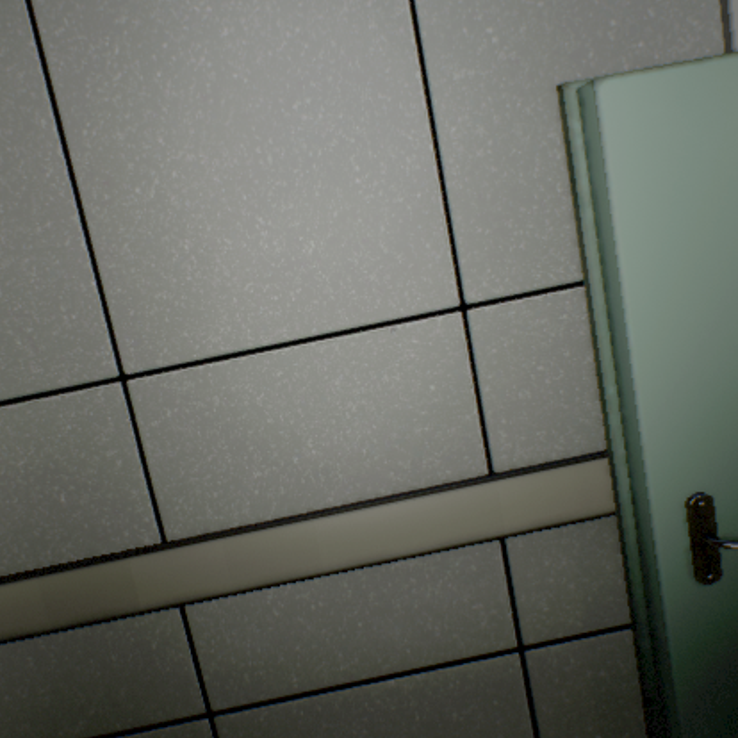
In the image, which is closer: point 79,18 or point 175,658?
point 79,18

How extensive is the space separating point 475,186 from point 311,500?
94 cm

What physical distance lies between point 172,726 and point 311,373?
1.10 m

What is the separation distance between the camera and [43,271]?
137cm

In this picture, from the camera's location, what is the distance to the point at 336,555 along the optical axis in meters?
1.55

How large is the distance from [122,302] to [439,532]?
1.04 meters

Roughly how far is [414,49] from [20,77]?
98 cm

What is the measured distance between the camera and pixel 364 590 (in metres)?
1.64

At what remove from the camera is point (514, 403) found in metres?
1.61

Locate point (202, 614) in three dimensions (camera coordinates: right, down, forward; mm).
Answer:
(-474, 684, 1578)

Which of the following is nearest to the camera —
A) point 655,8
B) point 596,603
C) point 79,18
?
point 79,18

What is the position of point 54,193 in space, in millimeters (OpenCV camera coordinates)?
(-797, -445, 1346)

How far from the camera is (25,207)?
1341 mm

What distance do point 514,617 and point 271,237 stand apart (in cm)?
127

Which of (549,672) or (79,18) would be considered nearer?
(79,18)

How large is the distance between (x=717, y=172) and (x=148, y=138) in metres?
1.33

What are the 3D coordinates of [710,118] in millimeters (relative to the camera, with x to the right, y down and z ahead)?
(740, -554, 1330)

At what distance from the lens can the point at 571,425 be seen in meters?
1.64

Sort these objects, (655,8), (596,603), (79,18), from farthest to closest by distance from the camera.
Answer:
(596,603)
(655,8)
(79,18)

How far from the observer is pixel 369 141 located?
1443 millimetres

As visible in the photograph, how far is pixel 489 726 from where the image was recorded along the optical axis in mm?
1758

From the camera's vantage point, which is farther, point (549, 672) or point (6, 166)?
point (549, 672)

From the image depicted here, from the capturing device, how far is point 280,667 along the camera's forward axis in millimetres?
1637
